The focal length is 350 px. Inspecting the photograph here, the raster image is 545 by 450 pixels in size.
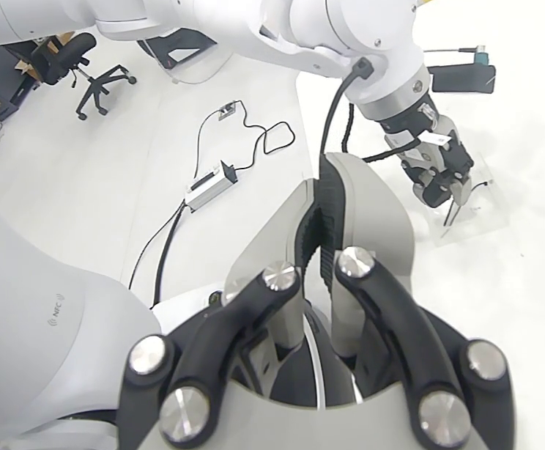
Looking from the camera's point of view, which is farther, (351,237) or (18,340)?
(18,340)

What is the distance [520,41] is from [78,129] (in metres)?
3.462

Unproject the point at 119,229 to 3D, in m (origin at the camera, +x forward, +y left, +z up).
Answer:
(2.109, 0.842, -0.017)

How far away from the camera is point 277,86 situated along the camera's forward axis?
2.000 metres

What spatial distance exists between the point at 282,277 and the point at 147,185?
7.337 feet

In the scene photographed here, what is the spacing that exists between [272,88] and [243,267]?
2.095m

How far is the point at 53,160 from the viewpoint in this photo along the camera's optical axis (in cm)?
312.1

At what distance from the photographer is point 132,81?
119.43 inches

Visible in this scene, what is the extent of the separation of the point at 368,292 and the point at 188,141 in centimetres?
223.8

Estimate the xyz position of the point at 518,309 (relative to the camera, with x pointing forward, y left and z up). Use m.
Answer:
(0.359, -0.263, -0.090)

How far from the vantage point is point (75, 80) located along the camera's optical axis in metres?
3.548

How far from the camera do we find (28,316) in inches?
16.83

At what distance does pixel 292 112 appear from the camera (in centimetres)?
183.1

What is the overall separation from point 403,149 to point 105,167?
261.0cm

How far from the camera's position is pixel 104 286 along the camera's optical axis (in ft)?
1.799

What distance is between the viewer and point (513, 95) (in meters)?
0.459

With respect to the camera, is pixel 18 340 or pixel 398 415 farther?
pixel 18 340

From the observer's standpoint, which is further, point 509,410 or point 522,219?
point 522,219

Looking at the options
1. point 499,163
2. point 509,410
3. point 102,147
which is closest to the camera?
point 509,410

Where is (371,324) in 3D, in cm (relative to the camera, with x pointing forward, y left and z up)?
(8.1, -2.4, -2.2)

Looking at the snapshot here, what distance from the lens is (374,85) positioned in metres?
0.290

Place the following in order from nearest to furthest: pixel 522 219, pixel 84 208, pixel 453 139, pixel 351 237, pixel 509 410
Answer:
pixel 509 410 → pixel 351 237 → pixel 453 139 → pixel 522 219 → pixel 84 208

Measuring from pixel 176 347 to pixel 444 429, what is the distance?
0.176 feet
